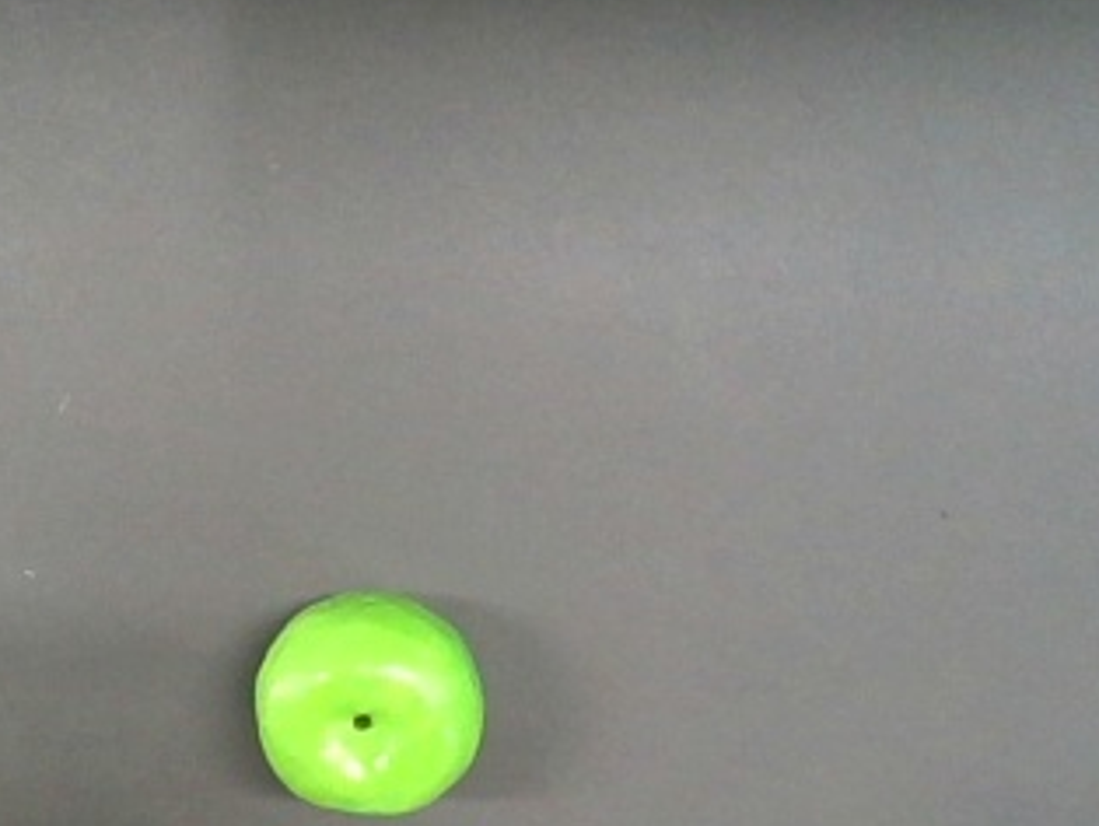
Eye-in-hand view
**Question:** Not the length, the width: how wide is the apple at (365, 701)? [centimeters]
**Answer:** ~7.8 cm

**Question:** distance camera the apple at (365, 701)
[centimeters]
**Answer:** ~44.8 cm

